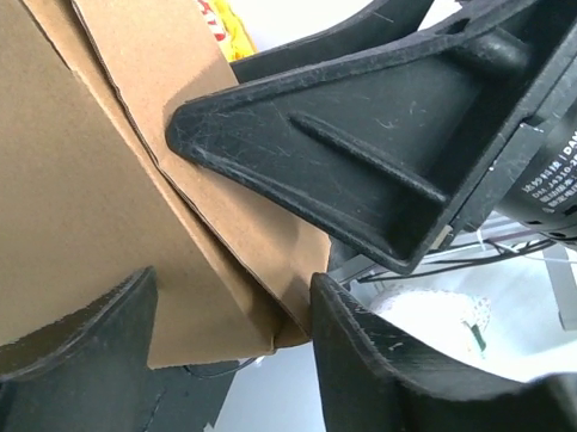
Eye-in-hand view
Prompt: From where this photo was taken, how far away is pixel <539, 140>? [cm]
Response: ~14 centimeters

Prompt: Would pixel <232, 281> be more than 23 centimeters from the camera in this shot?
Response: no

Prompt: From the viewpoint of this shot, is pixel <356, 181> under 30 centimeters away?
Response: yes

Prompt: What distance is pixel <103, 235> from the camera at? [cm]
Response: ~14 centimeters

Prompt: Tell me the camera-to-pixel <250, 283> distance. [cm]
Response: ~15 centimeters

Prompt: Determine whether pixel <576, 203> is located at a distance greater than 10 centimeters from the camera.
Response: yes

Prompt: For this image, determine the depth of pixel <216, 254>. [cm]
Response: ~14 centimeters

